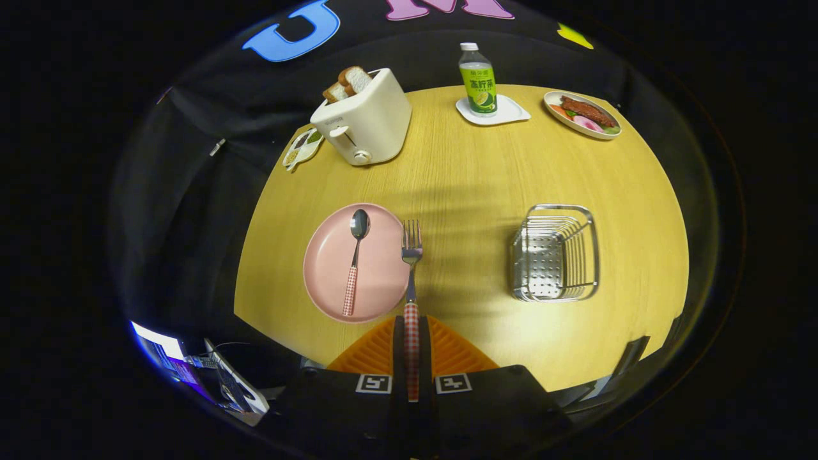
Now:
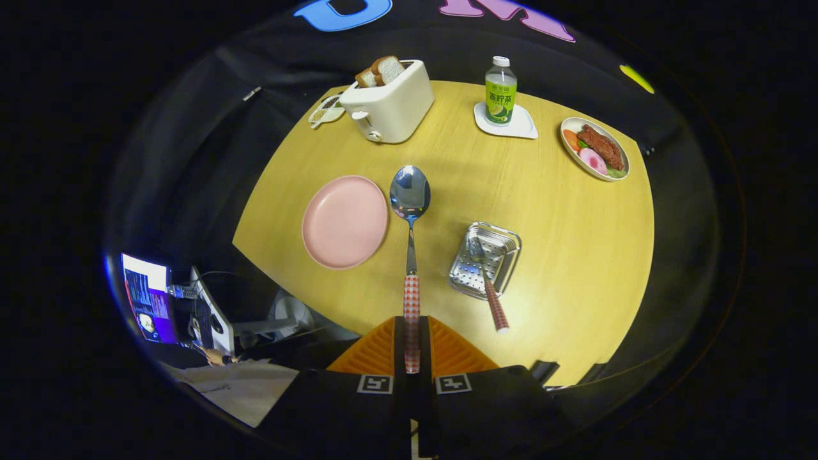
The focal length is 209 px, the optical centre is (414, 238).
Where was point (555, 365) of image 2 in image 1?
[645, 339]
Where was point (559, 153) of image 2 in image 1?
[556, 127]
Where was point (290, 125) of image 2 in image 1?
[266, 178]
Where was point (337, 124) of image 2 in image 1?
[314, 161]
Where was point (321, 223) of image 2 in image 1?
[327, 269]
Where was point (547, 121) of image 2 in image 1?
[529, 101]
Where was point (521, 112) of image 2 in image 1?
[502, 99]
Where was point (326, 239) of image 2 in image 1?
[338, 288]
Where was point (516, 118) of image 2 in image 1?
[501, 105]
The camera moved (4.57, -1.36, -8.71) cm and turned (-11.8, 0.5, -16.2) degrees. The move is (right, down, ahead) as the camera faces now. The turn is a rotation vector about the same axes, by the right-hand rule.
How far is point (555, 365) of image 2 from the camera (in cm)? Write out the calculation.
Same point in image 1: (645, 339)
Lens distortion: too large to triangulate
Estimated depth ~ 23.7 cm
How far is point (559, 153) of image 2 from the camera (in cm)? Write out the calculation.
Same point in image 1: (556, 127)
Lens distortion: too large to triangulate
Estimated depth ~ 33.0 cm
